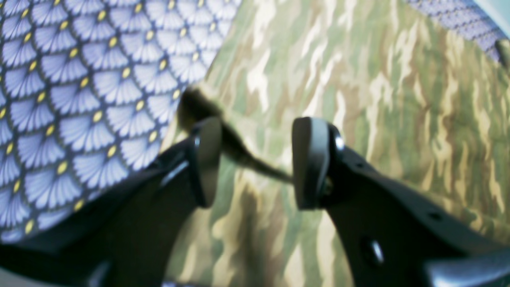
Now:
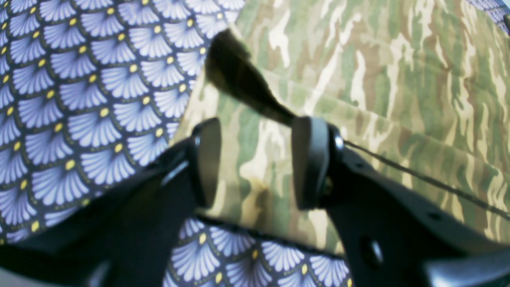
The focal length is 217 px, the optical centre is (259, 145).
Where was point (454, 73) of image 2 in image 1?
[433, 111]
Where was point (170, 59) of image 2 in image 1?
[141, 103]
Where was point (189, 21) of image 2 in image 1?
[164, 63]
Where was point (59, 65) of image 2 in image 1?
[17, 116]
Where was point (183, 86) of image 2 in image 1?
[154, 135]
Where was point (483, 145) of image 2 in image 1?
[462, 185]
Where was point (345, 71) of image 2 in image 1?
[325, 114]
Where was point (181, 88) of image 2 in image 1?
[151, 138]
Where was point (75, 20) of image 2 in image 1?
[37, 64]
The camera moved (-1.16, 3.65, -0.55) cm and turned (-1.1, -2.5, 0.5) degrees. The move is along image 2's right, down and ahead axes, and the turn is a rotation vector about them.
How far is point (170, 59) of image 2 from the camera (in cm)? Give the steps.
Same point in image 1: (141, 103)
Lens distortion: small
With the camera's turn undone = (141, 103) rotated by (1.1, 2.5, -0.5) degrees = (152, 101)
Disparity in y = 101 - 59 = 42 px
Pixels from centre = 101 - 145 = -44 px
Depth = (focal length × move down - pixels from centre × move ahead) / disparity = (217 × 3.65 - (-44) × (-0.55)) / 42 = (792.05 - 24.2) / 42 = 767.85 / 42 = 18.3 cm
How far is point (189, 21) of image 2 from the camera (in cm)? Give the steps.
Same point in image 1: (164, 63)
Lens distortion: small
With the camera's turn undone = (164, 63) rotated by (1.1, 2.5, -0.5) degrees = (174, 61)
Disparity in y = 61 - 21 = 40 px
Pixels from centre = 61 - 145 = -84 px
Depth = (focal length × move down - pixels from centre × move ahead) / disparity = (217 × 3.65 - (-84) × (-0.55)) / 40 = (792.05 - 46.2) / 40 = 745.85 / 40 = 18.6 cm
